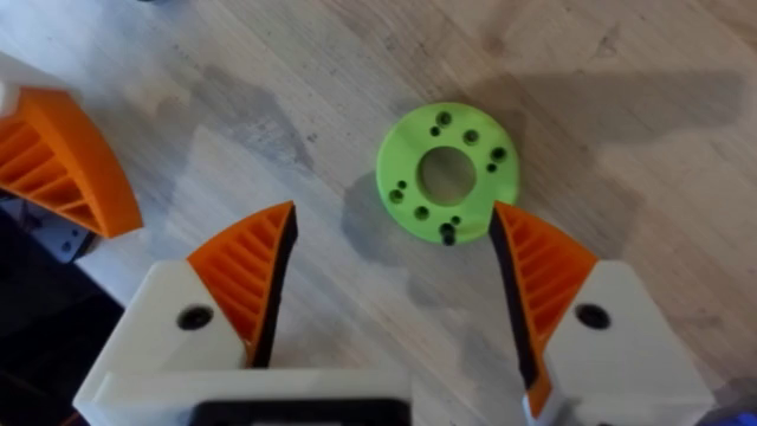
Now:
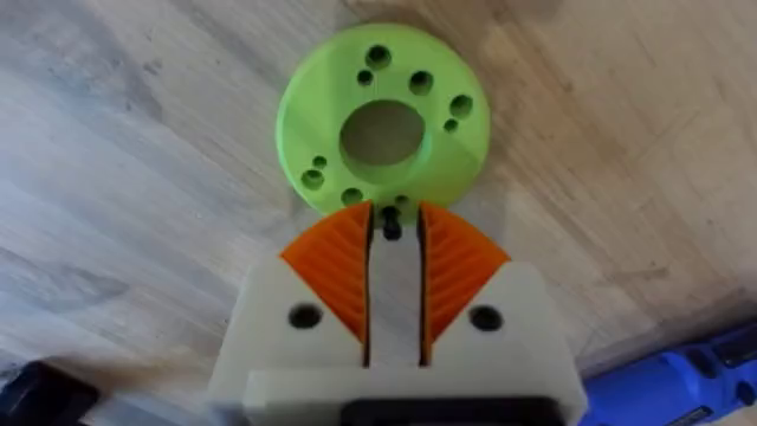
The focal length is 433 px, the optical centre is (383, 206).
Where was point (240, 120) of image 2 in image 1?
[357, 170]
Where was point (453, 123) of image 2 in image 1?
[493, 166]
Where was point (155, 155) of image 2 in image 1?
[305, 192]
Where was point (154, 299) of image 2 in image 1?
[288, 298]
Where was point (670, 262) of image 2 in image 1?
[719, 309]
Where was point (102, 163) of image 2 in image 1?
[275, 196]
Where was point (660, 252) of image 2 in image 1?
[705, 298]
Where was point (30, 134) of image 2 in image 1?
[242, 177]
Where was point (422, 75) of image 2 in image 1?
[472, 132]
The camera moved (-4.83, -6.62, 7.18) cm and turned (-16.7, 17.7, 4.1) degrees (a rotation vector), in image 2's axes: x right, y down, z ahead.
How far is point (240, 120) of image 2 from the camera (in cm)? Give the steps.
In image 1: (357, 170)
Lens distortion: small
With the camera's turn undone = (357, 170) rotated by (16.7, -17.7, -4.1) degrees = (199, 35)
Disparity in y = 35 - 120 = -85 px
Pixels from centre = 35 - 206 = -171 px
Depth = (focal length * move down - pixels from centre * move ahead) / disparity = (433 * (-6.62) - (-171) * 7.18) / (-85) = (-2866.46 - (-1227.78)) / (-85) = -1638.68 / (-85) = 19.3 cm
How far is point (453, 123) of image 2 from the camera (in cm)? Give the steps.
In image 1: (493, 166)
Lens distortion: small
With the camera's turn undone = (493, 166) rotated by (16.7, -17.7, -4.1) degrees = (351, 30)
Disparity in x = 351 - 453 = -102 px
Pixels from centre = 351 - 383 = -32 px
Depth = (focal length * move right - pixels from centre * move ahead) / disparity = (433 * (-4.83) - (-32) * 7.18) / (-102) = (-2091.39 - (-229.76)) / (-102) = -1861.63 / (-102) = 18.3 cm
